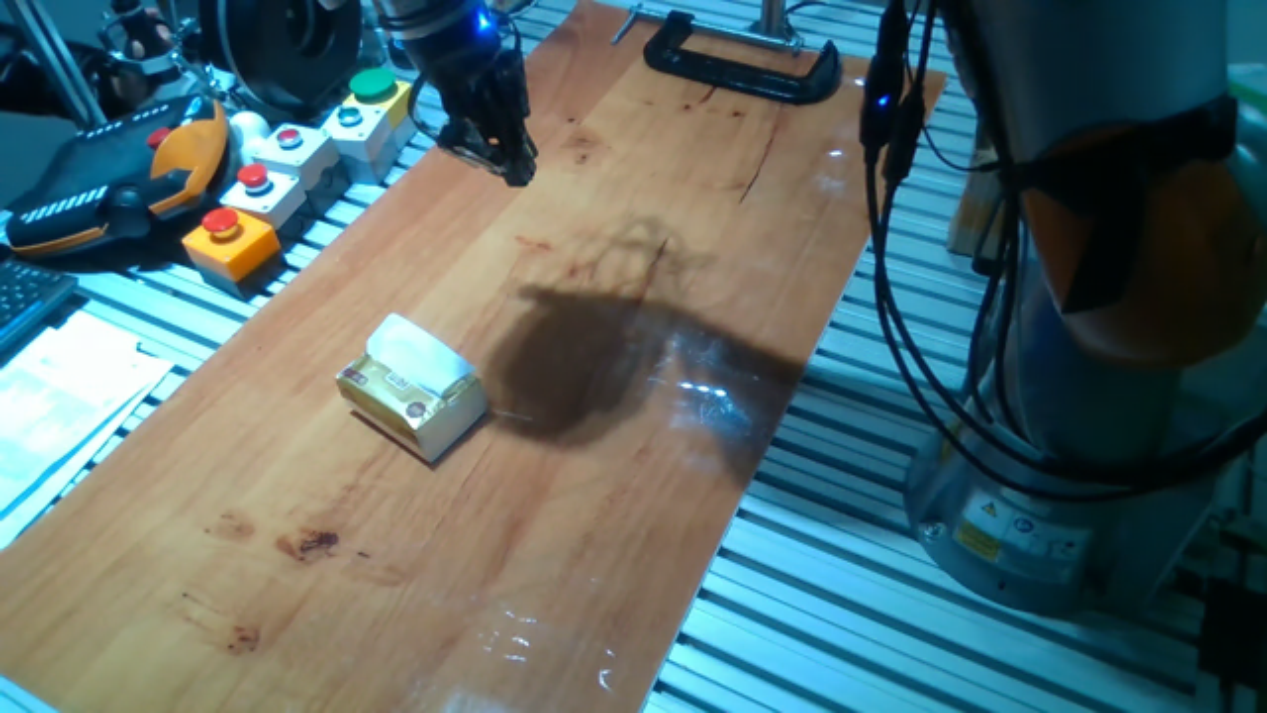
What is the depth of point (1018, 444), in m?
0.675
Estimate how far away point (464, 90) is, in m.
0.753
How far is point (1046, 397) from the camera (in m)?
0.666
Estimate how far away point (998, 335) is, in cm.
70.4
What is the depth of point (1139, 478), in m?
0.658
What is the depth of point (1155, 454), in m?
0.653
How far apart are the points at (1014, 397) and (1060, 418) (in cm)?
3.5
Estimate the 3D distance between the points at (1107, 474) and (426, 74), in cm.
60.4
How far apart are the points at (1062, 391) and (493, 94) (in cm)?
51.7
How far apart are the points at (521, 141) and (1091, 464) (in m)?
0.540
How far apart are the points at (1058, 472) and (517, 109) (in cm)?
54.2
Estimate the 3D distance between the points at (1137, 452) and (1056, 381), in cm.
7.3
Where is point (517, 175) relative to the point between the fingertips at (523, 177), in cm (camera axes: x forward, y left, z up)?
-1.9, 0.3, -0.2
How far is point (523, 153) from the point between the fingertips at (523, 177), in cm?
2.5
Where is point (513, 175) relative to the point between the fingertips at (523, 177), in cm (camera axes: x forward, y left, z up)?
-2.5, 0.6, -0.3
